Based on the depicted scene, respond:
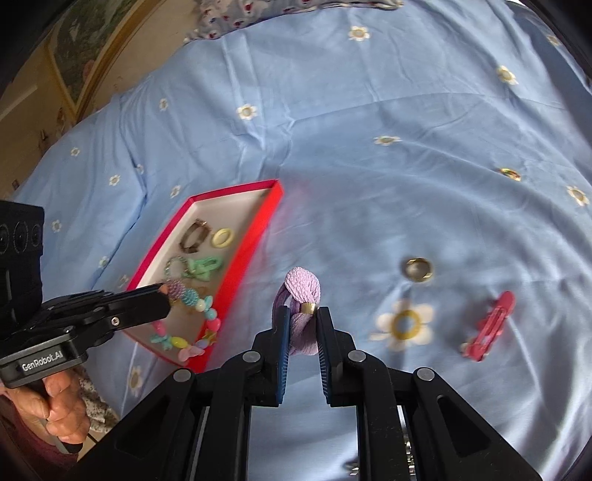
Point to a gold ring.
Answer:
(418, 269)

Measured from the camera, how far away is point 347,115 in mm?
388

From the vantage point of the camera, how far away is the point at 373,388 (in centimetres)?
6.1

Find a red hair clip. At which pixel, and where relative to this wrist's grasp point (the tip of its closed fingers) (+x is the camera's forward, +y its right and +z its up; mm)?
[490,326], offset (-16, 133, -15)

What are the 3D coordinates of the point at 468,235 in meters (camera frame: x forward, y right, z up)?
(0.172, 0.159, 0.018)

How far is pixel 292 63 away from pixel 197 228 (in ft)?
1.376

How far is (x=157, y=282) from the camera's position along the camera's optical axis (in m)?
0.316

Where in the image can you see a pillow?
[258, 14]

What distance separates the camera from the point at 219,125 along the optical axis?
481mm

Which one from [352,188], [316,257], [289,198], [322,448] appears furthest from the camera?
[289,198]

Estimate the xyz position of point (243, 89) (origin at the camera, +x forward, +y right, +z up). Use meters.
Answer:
(0.429, -0.137, 0.393)

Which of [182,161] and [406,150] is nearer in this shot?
[406,150]

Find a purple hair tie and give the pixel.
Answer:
(302, 292)

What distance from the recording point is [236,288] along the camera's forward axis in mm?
244

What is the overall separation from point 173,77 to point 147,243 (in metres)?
0.489

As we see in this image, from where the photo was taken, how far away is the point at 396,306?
6.63 inches

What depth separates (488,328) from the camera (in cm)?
11.3

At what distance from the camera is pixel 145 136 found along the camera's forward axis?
0.584 metres

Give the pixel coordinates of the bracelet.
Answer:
(192,318)

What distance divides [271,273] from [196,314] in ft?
0.341

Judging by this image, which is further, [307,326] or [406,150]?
[406,150]

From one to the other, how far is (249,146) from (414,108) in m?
0.367
